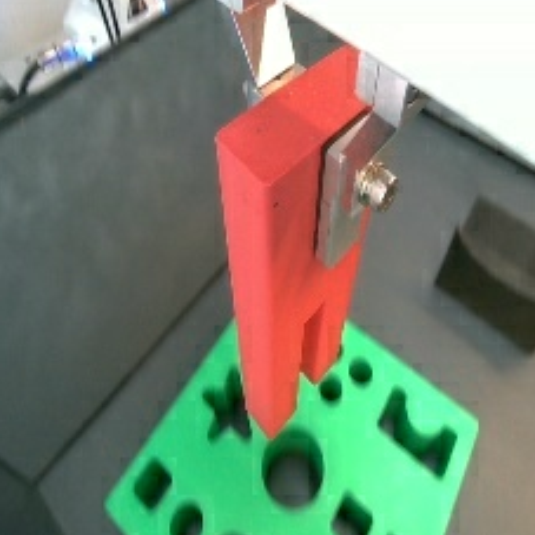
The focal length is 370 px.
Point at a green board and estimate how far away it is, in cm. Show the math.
Pixel: (380, 453)
Endpoints: (137, 456), (470, 456)
Size in pixels = 470 - 137 = 333 px
True size ≈ 28.4 cm
Depth = focal length * true size / size in pixels = 370 * 28.4 / 333 = 31.6 cm
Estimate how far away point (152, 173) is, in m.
0.408
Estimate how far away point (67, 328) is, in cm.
36.4
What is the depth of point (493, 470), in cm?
35.4
